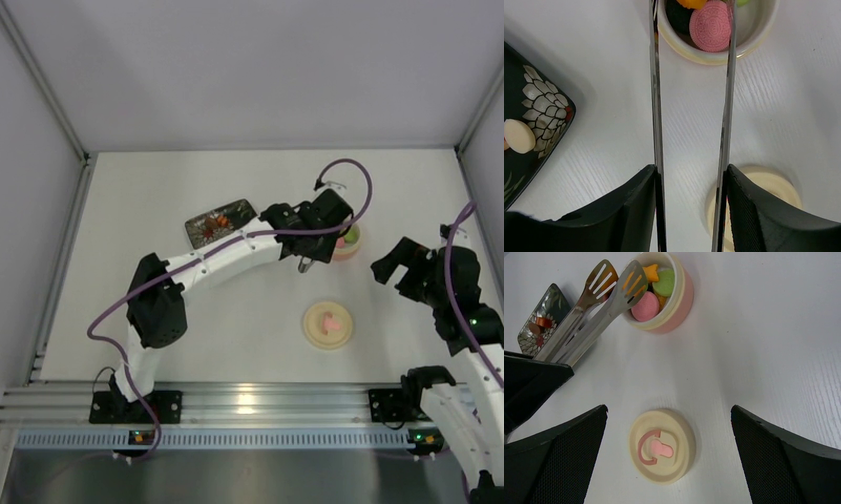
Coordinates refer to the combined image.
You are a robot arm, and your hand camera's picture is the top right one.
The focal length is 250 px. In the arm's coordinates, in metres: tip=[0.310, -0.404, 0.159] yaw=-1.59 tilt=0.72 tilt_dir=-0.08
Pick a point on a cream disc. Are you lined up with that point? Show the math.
Cream disc: pixel (518, 135)
Spot straight below the gripper: (684, 136)
Gap right in the picture ≈ -0.175 m
Gap up in the picture ≈ 0.007 m
Picture right, in the arm's axes = (cos(yaw), sin(yaw)) = (cos(-1.59), sin(-1.59)) = (-0.019, -1.000)
Picture up, in the arm's axes = (-sin(yaw), cos(yaw)) = (1.000, -0.019)
Move = gap right × picture right + gap up × picture up = -0.175 × (-0.019, -1.000) + 0.007 × (1.000, -0.019) = (0.010, 0.175) m
Goal = tip + move = (0.310, -0.404) + (0.010, 0.175) = (0.320, -0.229) m
Length of the move = √(0.010² + 0.175²) = 0.175 m
Lined up (within 0.02 m)? 0.175 ≥ 0.02, so no
